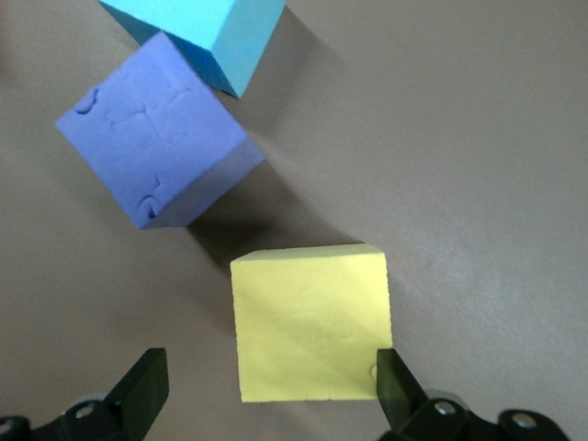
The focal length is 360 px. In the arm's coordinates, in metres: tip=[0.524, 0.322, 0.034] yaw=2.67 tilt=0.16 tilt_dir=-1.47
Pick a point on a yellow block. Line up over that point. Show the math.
Yellow block: pixel (310, 322)
Going straight down, the gripper lands at: (272, 351)
Error right in the image ≈ 0.018 m
Error up in the image ≈ 0.019 m
Image right, in the arm's axes = (cos(yaw), sin(yaw)) = (cos(2.67), sin(2.67)) = (-0.891, 0.454)
Image up, in the arm's axes = (-sin(yaw), cos(yaw)) = (-0.454, -0.891)
Move = error right × image right + error up × image up = 0.018 × (-0.891, 0.454) + 0.019 × (-0.454, -0.891) = (-0.025, -0.009) m
Target = tip + move = (0.524, 0.322) + (-0.025, -0.009) = (0.499, 0.313) m
Length of the move = √((-0.025)² + (-0.009)²) = 0.027 m
Lined up before the move (within 0.02 m)? 0.027 ≥ 0.02, so no
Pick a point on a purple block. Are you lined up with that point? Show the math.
Purple block: pixel (151, 151)
Going straight down, the gripper lands at: (272, 351)
Error right in the image ≈ -0.048 m
Error up in the image ≈ 0.090 m
Image right, in the arm's axes = (cos(yaw), sin(yaw)) = (cos(2.67), sin(2.67)) = (-0.891, 0.454)
Image up, in the arm's axes = (-sin(yaw), cos(yaw)) = (-0.454, -0.891)
Move = error right × image right + error up × image up = -0.048 × (-0.891, 0.454) + 0.090 × (-0.454, -0.891) = (0.002, -0.102) m
Target = tip + move = (0.524, 0.322) + (0.002, -0.102) = (0.526, 0.220) m
Length of the move = √(0.002² + (-0.102)²) = 0.102 m
Lined up (within 0.02 m)? 0.102 ≥ 0.02, so no
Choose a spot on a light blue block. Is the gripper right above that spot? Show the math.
Light blue block: pixel (197, 33)
Going straight down, the gripper lands at: (272, 351)
Error right in the image ≈ -0.028 m
Error up in the image ≈ 0.139 m
Image right, in the arm's axes = (cos(yaw), sin(yaw)) = (cos(2.67), sin(2.67)) = (-0.891, 0.454)
Image up, in the arm's axes = (-sin(yaw), cos(yaw)) = (-0.454, -0.891)
Move = error right × image right + error up × image up = -0.028 × (-0.891, 0.454) + 0.139 × (-0.454, -0.891) = (-0.038, -0.137) m
Target = tip + move = (0.524, 0.322) + (-0.038, -0.137) = (0.486, 0.185) m
Length of the move = √((-0.038)² + (-0.137)²) = 0.142 m
Lined up (within 0.02 m)? 0.142 ≥ 0.02, so no
